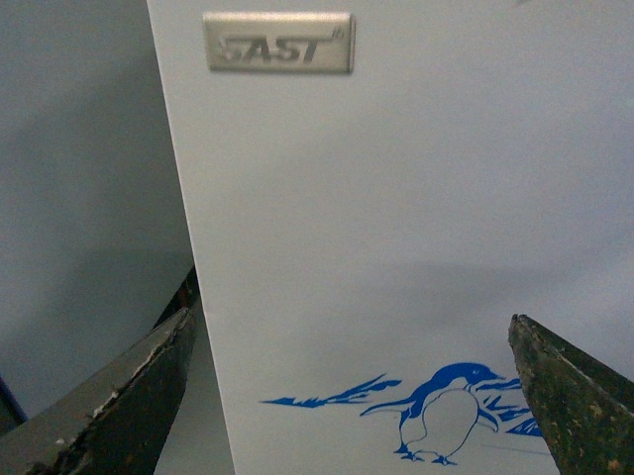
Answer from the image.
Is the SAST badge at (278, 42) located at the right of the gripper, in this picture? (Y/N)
N
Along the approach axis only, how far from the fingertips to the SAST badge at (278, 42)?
12.1 centimeters
